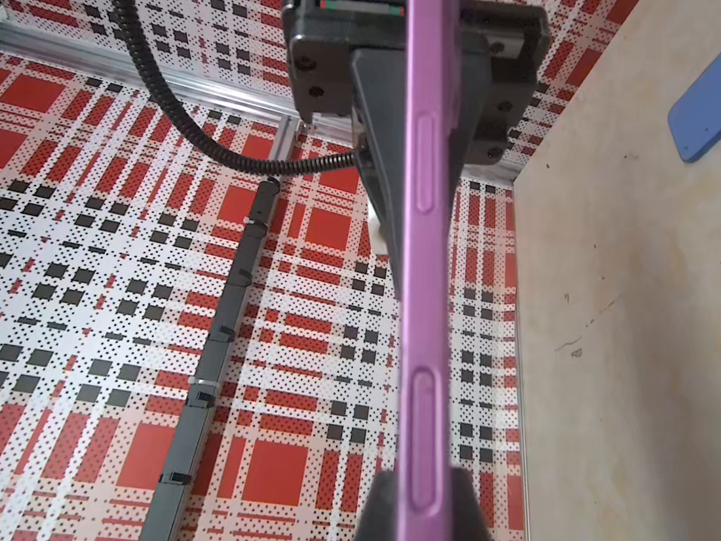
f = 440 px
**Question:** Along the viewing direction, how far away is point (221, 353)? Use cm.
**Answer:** Somewhere near 63.4 centimeters.

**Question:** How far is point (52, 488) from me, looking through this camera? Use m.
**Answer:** Estimated at 0.574 meters.

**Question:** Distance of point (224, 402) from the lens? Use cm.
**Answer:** Approximately 64.2 centimeters.

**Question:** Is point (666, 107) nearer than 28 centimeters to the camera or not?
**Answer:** no

